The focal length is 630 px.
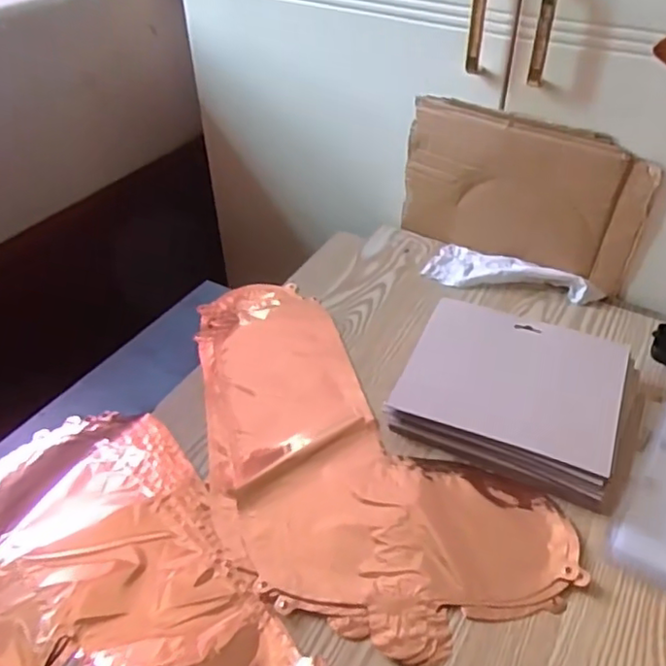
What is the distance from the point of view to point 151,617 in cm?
46.4

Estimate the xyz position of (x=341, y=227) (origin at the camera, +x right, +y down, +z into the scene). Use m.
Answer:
(0.015, -0.194, 1.163)

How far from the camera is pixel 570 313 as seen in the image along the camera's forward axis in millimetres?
721

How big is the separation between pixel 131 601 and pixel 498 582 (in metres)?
0.278

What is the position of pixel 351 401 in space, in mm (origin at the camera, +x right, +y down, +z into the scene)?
(19, 68, 623)

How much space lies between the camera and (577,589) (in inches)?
18.77

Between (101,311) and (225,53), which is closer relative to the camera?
(225,53)

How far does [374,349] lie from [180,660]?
355 millimetres

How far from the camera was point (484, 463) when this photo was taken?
559 mm

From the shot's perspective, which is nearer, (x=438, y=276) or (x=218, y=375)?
(x=218, y=375)

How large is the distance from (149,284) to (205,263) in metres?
0.117

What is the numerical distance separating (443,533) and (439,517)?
1.5 centimetres

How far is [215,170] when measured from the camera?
1.045 m

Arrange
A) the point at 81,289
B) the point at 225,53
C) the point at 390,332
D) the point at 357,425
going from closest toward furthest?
the point at 357,425, the point at 390,332, the point at 225,53, the point at 81,289

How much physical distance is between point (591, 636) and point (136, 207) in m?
0.990

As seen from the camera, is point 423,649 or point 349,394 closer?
point 423,649

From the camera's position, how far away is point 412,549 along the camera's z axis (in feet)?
1.649

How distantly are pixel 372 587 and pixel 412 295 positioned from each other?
36.6cm

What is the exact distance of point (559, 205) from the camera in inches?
28.14

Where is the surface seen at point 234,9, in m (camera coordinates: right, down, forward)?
(-0.145, -0.476, 0.929)

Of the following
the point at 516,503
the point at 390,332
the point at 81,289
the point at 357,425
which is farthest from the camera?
the point at 81,289

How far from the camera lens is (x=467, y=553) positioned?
1.630 feet

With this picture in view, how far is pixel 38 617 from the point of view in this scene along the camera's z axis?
0.465 metres
